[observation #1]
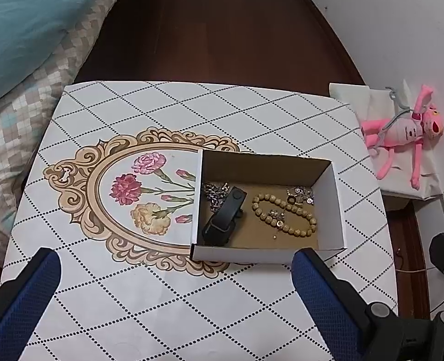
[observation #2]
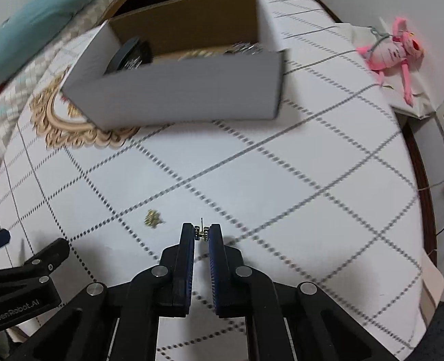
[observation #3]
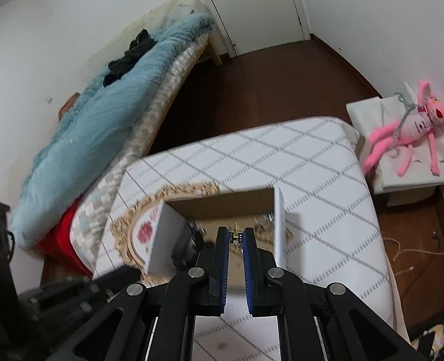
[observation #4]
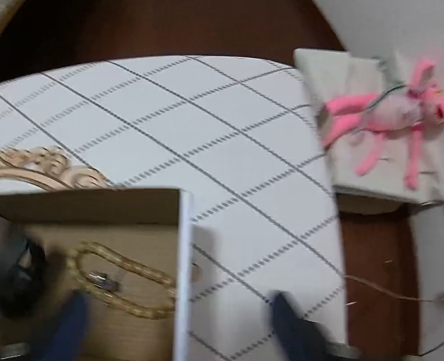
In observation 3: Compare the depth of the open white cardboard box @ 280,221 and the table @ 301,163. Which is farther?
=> the table
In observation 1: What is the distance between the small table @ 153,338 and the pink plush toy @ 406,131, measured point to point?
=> about 89.4 cm
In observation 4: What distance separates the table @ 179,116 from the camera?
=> about 27.0 cm
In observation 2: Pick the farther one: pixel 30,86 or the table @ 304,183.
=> pixel 30,86
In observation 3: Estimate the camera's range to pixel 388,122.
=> about 54.4 cm
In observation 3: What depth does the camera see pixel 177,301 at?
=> about 6.2 cm
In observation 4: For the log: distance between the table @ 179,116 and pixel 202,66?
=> about 7.9 cm
